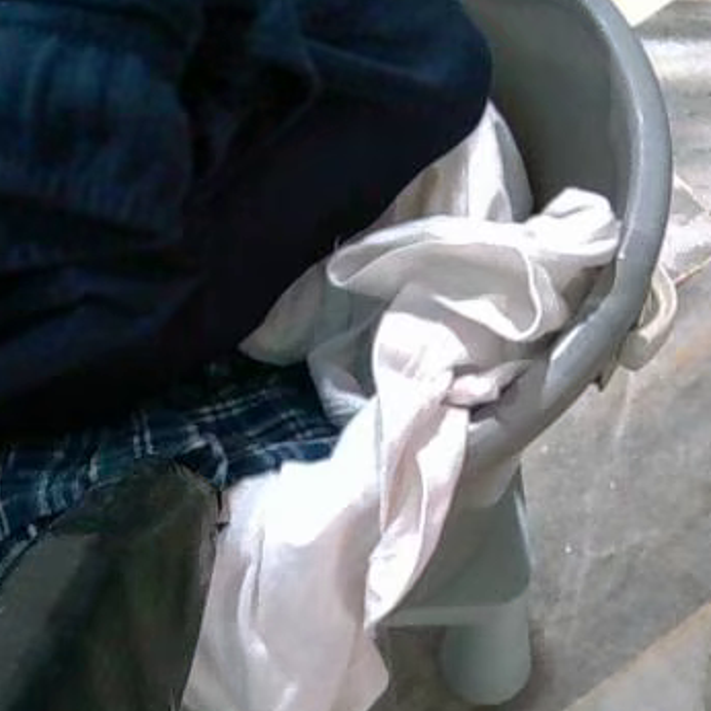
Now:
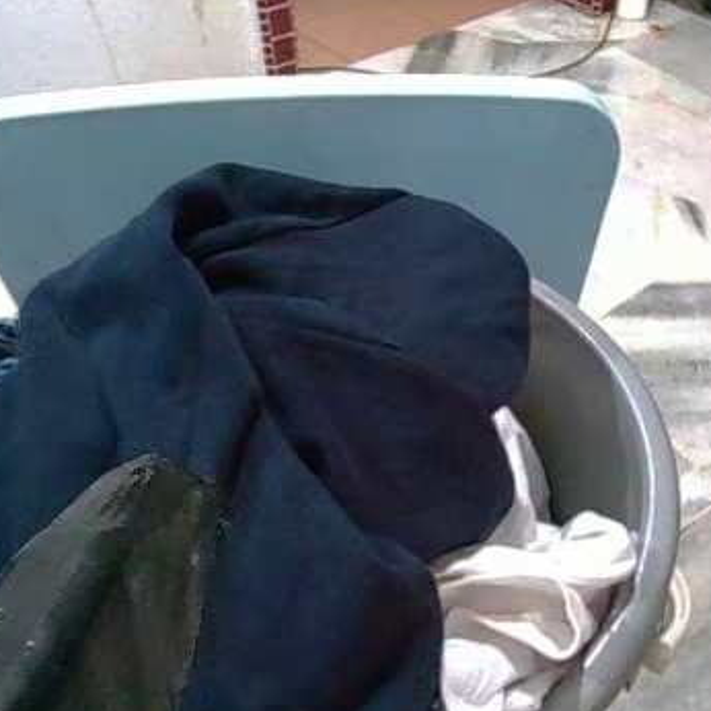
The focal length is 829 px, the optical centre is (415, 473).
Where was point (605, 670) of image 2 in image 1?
[572, 361]
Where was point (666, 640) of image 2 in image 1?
[645, 334]
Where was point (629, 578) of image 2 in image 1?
[609, 263]
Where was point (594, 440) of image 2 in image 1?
[582, 123]
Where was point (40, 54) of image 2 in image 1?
out of view
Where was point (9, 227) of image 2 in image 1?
out of view
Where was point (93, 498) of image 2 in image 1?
on the gripper
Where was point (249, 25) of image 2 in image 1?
out of view
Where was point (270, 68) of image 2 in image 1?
out of view
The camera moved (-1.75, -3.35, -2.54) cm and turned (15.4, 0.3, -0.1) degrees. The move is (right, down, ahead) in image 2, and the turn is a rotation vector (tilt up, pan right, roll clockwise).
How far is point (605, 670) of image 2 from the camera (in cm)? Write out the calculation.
Match in image 1: (572, 361)
Lens distortion: small
Without the rotation = (572, 361) rotated by (-15.4, -0.3, 0.1) degrees = (567, 585)
Shift in y = 585 − 670 = -85 px
Pixels from centre = 585 − 473 = 112 px
Depth = (focal length × move down − pixels from centre × move ahead) / shift = (829 × (-3.35) − 112 × (-2.54)) / (-85) = (-2777.15 − (-284.48)) / (-85) = -2492.67 / (-85) = 29.3 cm
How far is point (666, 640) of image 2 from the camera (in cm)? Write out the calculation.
Match in image 1: (645, 334)
Lens distortion: small
Without the rotation = (645, 334) rotated by (-15.4, -0.3, 0.1) degrees = (638, 559)
Shift in y = 559 − 640 = -81 px
Pixels from centre = 559 − 473 = 86 px
Depth = (focal length × move down − pixels from centre × move ahead) / shift = (829 × (-3.35) − 86 × (-2.54)) / (-81) = (-2777.15 − (-218.44)) / (-81) = -2558.71 / (-81) = 31.6 cm
